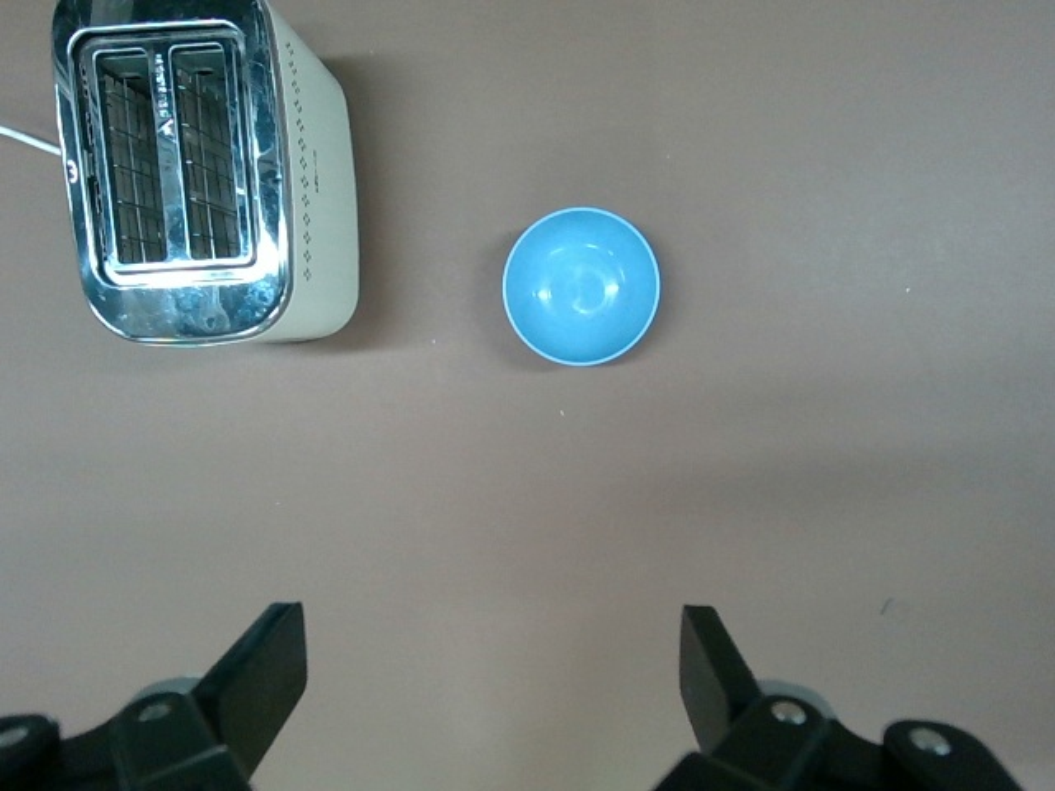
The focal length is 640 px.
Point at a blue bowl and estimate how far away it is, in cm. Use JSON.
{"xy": [581, 284], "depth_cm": 58.9}
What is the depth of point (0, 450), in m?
0.64
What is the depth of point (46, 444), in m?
0.64
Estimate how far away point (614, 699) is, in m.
0.65
